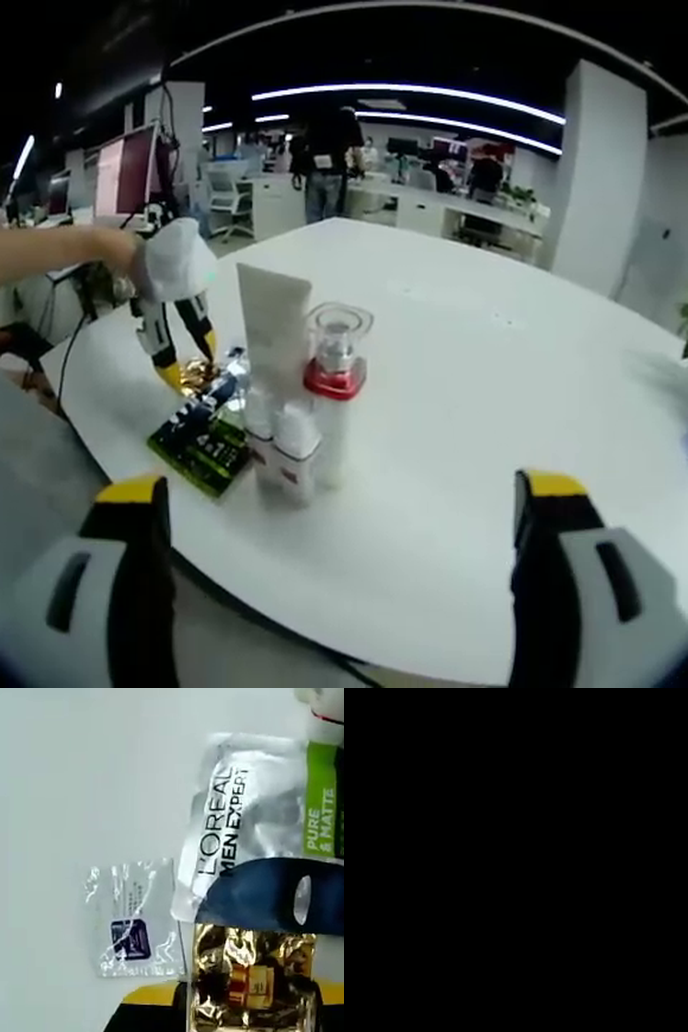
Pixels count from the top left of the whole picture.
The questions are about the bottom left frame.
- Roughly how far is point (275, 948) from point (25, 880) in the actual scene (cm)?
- It comes to 18.0 cm.
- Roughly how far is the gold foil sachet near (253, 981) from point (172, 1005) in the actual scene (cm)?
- It comes to 5.2 cm.
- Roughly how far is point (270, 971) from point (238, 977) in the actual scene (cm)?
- It comes to 1.7 cm.
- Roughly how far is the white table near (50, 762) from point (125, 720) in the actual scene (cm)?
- It comes to 7.5 cm.
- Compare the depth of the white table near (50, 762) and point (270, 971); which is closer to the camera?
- It's point (270, 971).
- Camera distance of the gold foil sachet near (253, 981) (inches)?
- Somewhere near 4.4 in.
